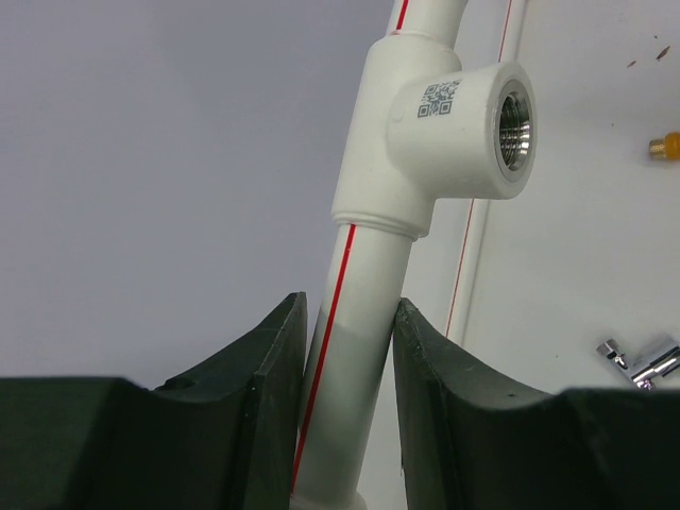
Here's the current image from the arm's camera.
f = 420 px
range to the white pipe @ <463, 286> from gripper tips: 416 mm
